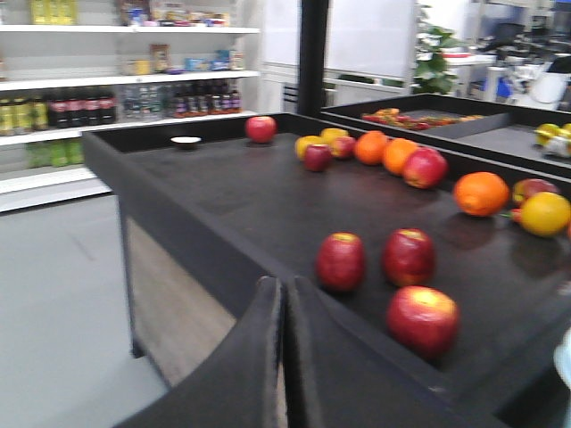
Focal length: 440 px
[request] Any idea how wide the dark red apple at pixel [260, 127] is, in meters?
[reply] Maybe 0.1 metres.
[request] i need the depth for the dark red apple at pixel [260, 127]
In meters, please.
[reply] Estimated at 1.4 metres.
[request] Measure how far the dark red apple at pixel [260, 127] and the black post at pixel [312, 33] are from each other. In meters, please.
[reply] It comes to 0.4 metres.
